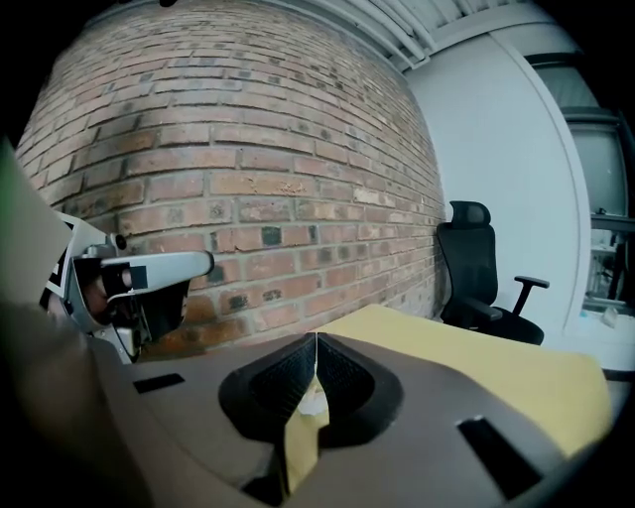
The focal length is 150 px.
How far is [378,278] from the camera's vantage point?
496mm

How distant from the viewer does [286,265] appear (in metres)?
0.325

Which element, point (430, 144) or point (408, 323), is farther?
point (430, 144)

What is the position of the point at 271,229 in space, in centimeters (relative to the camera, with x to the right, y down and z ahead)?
(-9.8, -6.3, 30.4)

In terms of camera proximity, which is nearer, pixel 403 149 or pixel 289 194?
pixel 289 194

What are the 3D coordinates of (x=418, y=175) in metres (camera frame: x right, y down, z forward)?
(0.544, -0.460, 0.659)

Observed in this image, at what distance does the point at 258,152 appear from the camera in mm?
272

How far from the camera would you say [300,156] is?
0.322 metres

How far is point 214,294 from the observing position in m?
0.251

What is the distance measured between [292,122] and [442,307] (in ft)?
5.001

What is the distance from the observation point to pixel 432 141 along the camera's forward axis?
2.826ft

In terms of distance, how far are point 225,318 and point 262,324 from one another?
79 mm

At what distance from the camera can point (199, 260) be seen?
118mm

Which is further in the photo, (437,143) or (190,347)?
(437,143)

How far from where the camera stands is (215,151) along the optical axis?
0.227 m

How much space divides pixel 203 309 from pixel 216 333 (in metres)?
0.059

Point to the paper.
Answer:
(309,400)

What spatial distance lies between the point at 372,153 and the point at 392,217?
25.1cm
